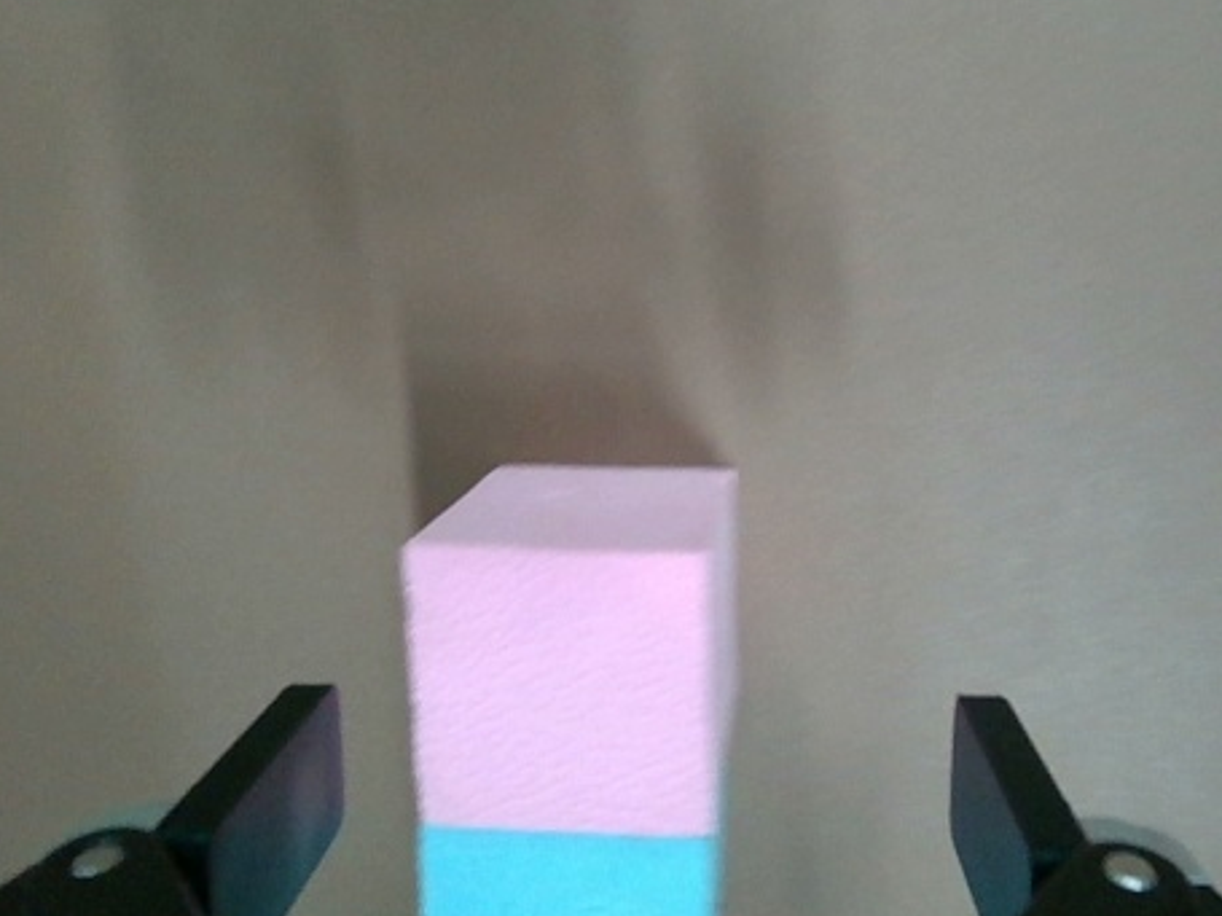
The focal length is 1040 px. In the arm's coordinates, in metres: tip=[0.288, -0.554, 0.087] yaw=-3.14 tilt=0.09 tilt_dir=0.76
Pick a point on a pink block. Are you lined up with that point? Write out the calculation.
Pink block: pixel (573, 597)
Going straight down, the gripper lands at: (673, 652)
Error right in the image ≈ -0.019 m
Error up in the image ≈ 0.011 m
Image right, in the arm's axes = (cos(yaw), sin(yaw)) = (cos(-3.14), sin(-3.14)) = (-1.000, -0.002)
Image up, in the arm's axes = (-sin(yaw), cos(yaw)) = (0.002, -1.000)
Move = error right × image right + error up × image up = -0.019 × (-1.000, -0.002) + 0.011 × (0.002, -1.000) = (0.019, -0.011) m
Target = tip + move = (0.288, -0.554) + (0.019, -0.011) = (0.307, -0.565) m
Distance to move = √(0.019² + (-0.011)²) = 0.022 m
Lined up (within 0.02 m)? 0.022 ≥ 0.02, so no
